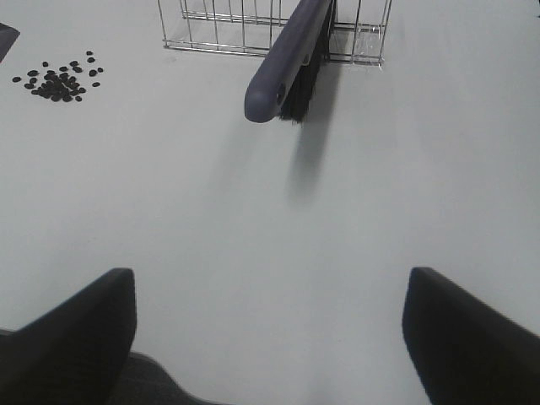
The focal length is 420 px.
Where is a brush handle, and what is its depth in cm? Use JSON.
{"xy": [267, 92], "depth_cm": 32.7}
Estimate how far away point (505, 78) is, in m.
0.546
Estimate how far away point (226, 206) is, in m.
0.423
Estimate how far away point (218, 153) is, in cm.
46.7
